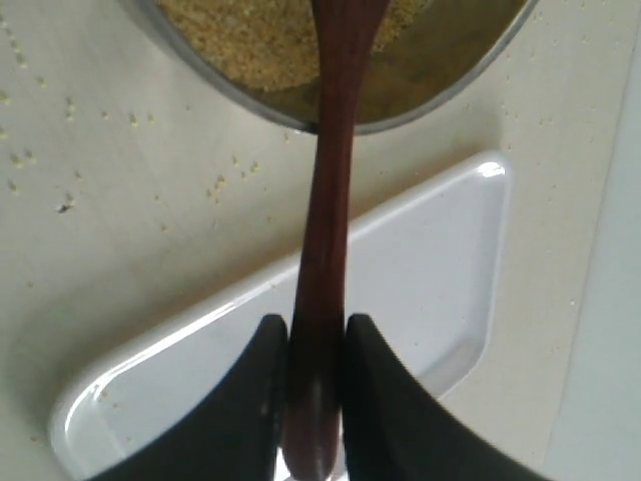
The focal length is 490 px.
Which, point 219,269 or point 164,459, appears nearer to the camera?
point 164,459

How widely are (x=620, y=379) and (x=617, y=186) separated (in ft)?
0.76

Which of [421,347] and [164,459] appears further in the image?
[421,347]

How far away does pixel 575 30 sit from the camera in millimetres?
282

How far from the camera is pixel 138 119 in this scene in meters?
0.16

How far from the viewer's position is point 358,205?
9.23 inches

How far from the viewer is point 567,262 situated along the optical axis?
0.43 meters

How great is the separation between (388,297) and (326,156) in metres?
0.19

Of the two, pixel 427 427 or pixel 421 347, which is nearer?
pixel 427 427

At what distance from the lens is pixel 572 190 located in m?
0.37

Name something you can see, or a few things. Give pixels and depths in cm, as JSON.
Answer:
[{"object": "steel bowl", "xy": [409, 88], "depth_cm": 13.6}, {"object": "wooden spoon", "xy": [331, 179], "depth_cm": 10.7}, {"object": "millet", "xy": [259, 41], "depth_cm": 11.7}]

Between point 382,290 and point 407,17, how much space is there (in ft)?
0.54

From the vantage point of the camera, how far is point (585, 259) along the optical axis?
0.45 meters

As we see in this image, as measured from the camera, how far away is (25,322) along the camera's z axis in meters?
0.16

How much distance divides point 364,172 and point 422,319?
0.13 m

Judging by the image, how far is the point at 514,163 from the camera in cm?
30.4

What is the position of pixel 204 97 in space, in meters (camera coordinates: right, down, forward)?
(-0.038, -0.041, 0.166)

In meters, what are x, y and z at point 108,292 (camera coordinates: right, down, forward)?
(-0.075, 0.026, 0.177)
